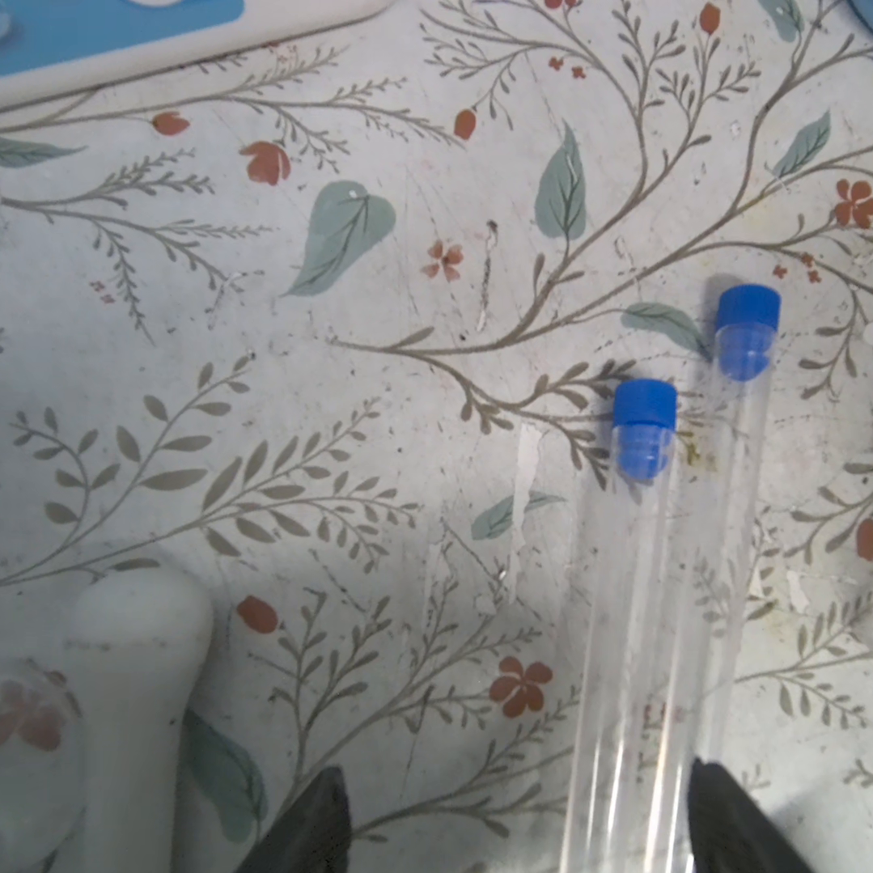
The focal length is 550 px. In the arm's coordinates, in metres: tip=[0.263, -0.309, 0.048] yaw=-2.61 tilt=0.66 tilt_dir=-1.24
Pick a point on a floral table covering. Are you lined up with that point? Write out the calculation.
Floral table covering: at (245, 336)
Going straight down, the gripper lands at: (491, 745)
Offset right in the image ≈ -0.061 m
Offset up in the image ≈ 0.090 m
Image right, in the arm's axes = (cos(yaw), sin(yaw)) = (cos(-2.61), sin(-2.61)) = (-0.862, -0.507)
Image up, in the arm's axes = (-sin(yaw), cos(yaw)) = (0.507, -0.862)
Move = offset right · image right + offset up · image up = -0.061 · (-0.862, -0.507) + 0.090 · (0.507, -0.862) = (0.098, -0.047) m
New position = tip + move = (0.263, -0.309) + (0.098, -0.047) = (0.361, -0.356) m
Distance to move = √(0.098² + (-0.047)²) = 0.109 m
Lined up (within 0.02 m)? 0.109 ≥ 0.02, so no
